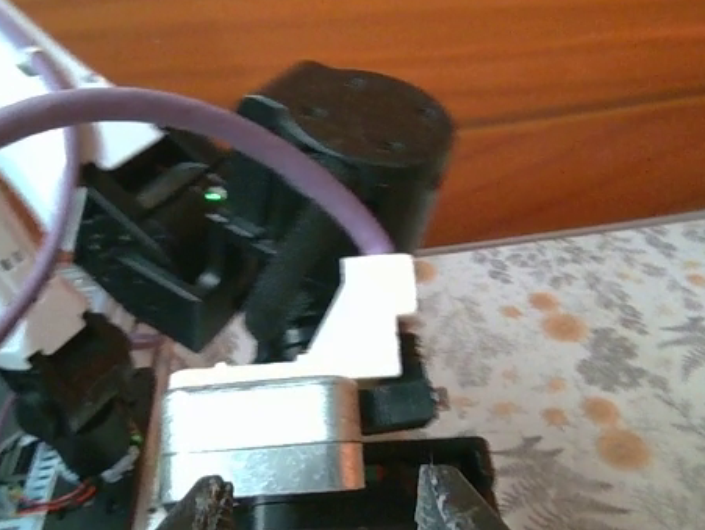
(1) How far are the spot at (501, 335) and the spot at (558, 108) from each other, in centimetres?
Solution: 28.3 cm
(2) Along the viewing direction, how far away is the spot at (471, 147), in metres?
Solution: 0.730 m
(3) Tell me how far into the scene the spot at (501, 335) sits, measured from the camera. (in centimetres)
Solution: 61.1 cm
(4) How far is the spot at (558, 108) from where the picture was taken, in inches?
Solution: 28.2 in
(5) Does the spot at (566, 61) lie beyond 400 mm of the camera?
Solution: yes
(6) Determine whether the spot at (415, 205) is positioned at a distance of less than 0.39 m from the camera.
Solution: yes
